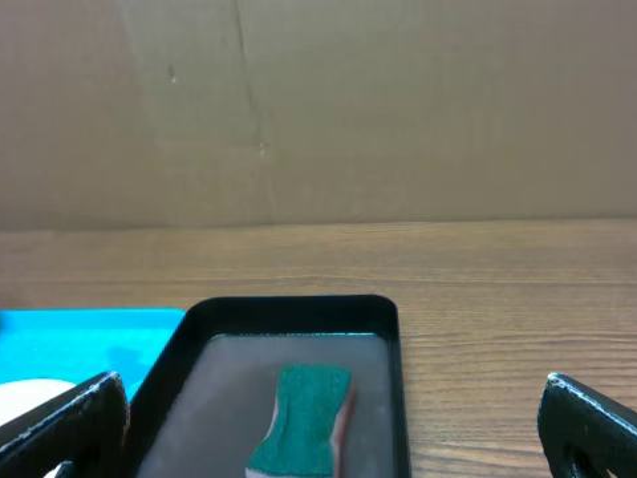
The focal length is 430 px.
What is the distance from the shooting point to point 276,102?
0.571m

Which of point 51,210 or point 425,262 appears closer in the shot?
point 425,262

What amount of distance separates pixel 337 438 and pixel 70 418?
226mm

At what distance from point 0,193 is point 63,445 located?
81.8cm

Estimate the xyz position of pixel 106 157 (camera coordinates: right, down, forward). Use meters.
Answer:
(-0.317, -0.123, 0.651)

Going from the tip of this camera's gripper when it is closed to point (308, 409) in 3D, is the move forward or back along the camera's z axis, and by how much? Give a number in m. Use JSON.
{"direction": "forward", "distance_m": 0.195}

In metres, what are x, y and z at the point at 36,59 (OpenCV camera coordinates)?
(-0.387, -0.247, 0.597)

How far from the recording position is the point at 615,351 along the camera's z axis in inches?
13.70

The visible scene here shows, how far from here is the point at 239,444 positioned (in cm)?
30.3

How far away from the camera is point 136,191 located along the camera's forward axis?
67.2 centimetres

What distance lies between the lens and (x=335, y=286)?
48.4 centimetres

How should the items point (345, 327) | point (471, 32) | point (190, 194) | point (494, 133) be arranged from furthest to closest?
point (190, 194), point (494, 133), point (471, 32), point (345, 327)

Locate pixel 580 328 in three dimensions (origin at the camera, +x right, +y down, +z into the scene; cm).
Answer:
(23.6, 8.0, 37.8)

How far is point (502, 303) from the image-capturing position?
1.386ft

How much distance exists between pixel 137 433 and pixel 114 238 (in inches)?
17.35

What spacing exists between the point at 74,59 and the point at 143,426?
51.4 centimetres

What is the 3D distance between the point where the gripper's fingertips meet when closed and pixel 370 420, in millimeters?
236

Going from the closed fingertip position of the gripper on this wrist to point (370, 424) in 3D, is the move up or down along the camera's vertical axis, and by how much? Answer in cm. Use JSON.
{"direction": "down", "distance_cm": 9.8}

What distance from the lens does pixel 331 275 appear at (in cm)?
50.6

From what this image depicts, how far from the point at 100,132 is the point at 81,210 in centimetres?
14.9

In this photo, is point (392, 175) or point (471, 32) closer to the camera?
point (471, 32)

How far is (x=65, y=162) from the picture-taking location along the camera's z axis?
670 mm

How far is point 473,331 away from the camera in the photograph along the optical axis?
15.31 inches

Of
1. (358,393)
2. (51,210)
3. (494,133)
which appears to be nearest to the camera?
(358,393)

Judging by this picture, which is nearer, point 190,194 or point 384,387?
point 384,387

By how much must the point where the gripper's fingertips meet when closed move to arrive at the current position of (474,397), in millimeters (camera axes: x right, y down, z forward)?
(115, 85, 225)

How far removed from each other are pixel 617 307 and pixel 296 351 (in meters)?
0.308
